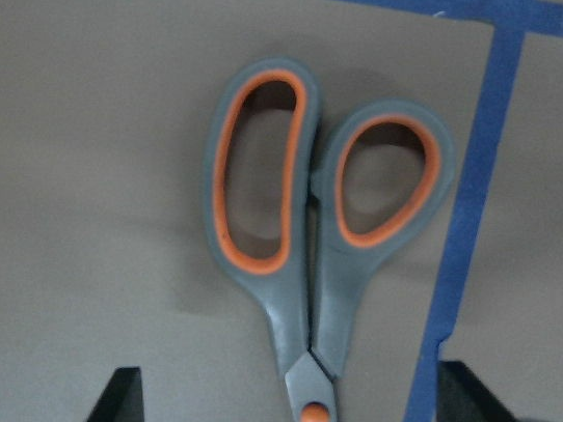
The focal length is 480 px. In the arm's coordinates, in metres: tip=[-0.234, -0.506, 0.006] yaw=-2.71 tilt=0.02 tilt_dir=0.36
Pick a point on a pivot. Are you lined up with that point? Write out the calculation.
Pivot: at (315, 418)
Where the gripper would land: (285, 368)
Gap right in the image ≈ 0.010 m
Gap up in the image ≈ -0.020 m
Image right, in the arm's axes = (cos(yaw), sin(yaw)) = (cos(-2.71), sin(-2.71)) = (-0.908, -0.418)
Image up, in the arm's axes = (-sin(yaw), cos(yaw)) = (0.418, -0.908)
Move = gap right × image right + gap up × image up = 0.010 × (-0.908, -0.418) + (-0.020) × (0.418, -0.908) = (-0.017, 0.014) m
New position = tip + move = (-0.234, -0.506) + (-0.017, 0.014) = (-0.251, -0.492) m
Distance to move = √((-0.017)² + 0.014²) = 0.022 m
Lined up (within 0.02 m)? 0.022 ≥ 0.02, so no
